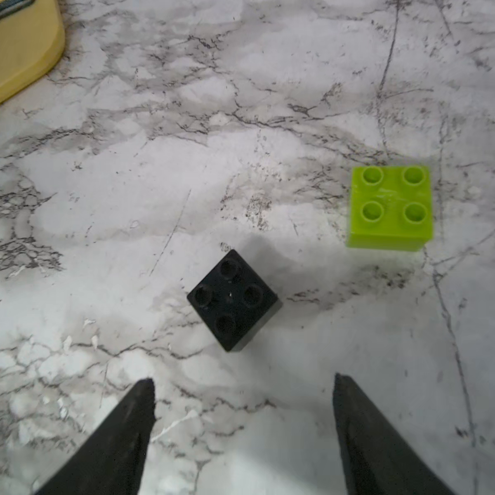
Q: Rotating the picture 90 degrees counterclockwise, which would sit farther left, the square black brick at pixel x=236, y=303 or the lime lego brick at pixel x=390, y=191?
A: the lime lego brick
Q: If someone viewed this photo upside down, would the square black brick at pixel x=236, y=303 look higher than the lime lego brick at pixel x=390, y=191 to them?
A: yes
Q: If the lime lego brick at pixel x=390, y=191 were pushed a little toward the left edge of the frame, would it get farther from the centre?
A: no
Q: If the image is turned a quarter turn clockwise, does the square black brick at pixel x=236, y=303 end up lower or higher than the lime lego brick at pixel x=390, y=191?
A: higher
